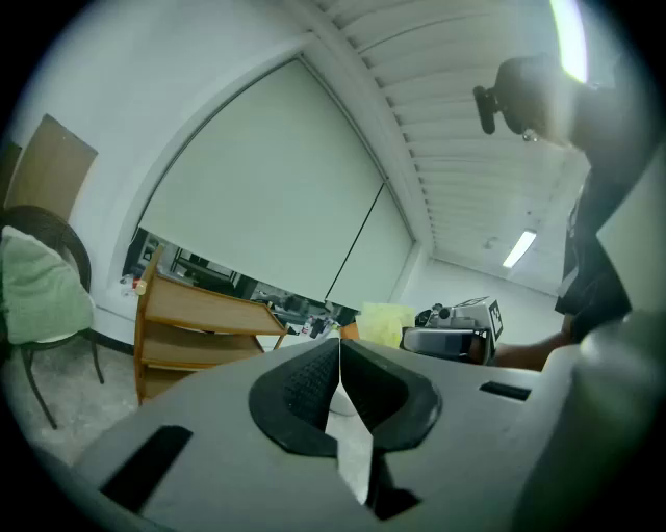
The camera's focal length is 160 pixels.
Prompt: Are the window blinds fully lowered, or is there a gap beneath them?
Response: The blinds are mostly lowered, with a gap left beneath them.

Prompt: Seen from the camera, which is farther off, the point at column 383, row 267 or the shelf at pixel column 198, row 337? Format: JSON
Response: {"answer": "point at column 383, row 267"}

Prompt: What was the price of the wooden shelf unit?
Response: The photo cannot show its price.

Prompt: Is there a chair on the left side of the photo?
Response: Yes, there is a chair on the left side.

